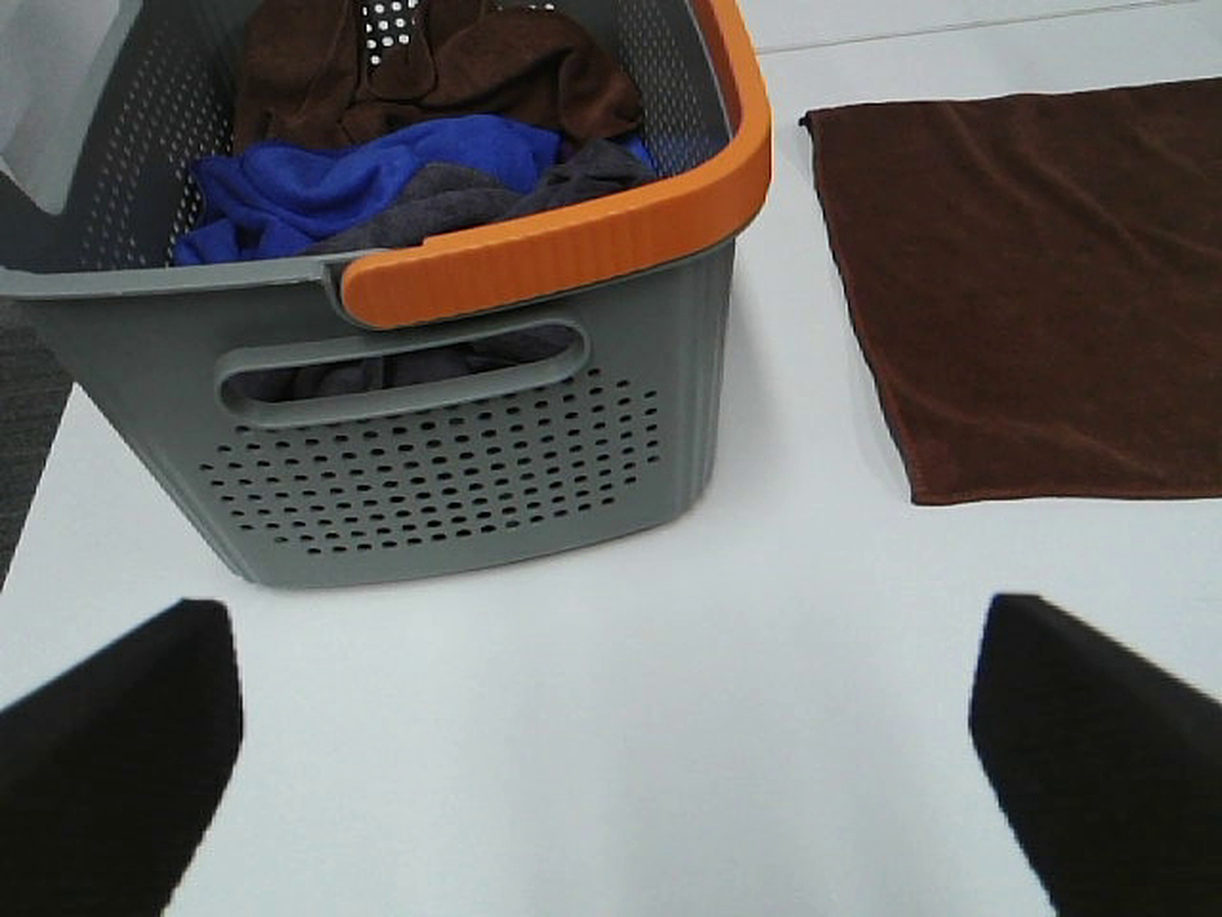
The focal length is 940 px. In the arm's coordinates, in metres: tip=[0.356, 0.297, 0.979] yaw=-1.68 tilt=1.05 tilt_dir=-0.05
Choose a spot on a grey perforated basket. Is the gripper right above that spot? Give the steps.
Grey perforated basket: pixel (579, 447)
Where the gripper would land: below the picture
Error right in the picture: about -0.024 m
Error up in the picture: about 0.170 m
Picture right, in the arm's axes = (cos(yaw), sin(yaw)) = (cos(-1.68), sin(-1.68)) = (-0.109, -0.994)
Picture up, in the arm's axes = (-sin(yaw), cos(yaw)) = (0.994, -0.109)
Move = error right * picture right + error up * picture up = -0.024 * (-0.109, -0.994) + 0.170 * (0.994, -0.109) = (0.172, 0.005) m
Goal = tip + move = (0.356, 0.297) + (0.172, 0.005) = (0.528, 0.302) m
Distance to move = sqrt(0.172^2 + 0.005^2) = 0.172 m
Lined up (within 0.02 m)? 0.172 >= 0.02, so no
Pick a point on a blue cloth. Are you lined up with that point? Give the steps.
Blue cloth: pixel (277, 199)
Where the gripper would land: below the picture
Error right in the picture: about -0.175 m
Error up in the picture: about 0.324 m
Picture right, in the arm's axes = (cos(yaw), sin(yaw)) = (cos(-1.68), sin(-1.68)) = (-0.109, -0.994)
Picture up, in the arm's axes = (-sin(yaw), cos(yaw)) = (0.994, -0.109)
Move = error right * picture right + error up * picture up = -0.175 * (-0.109, -0.994) + 0.324 * (0.994, -0.109) = (0.341, 0.139) m
Goal = tip + move = (0.356, 0.297) + (0.341, 0.139) = (0.697, 0.436) m
Distance to move = sqrt(0.341^2 + 0.139^2) = 0.368 m
Lined up (within 0.02 m)? 0.368 >= 0.02, so no
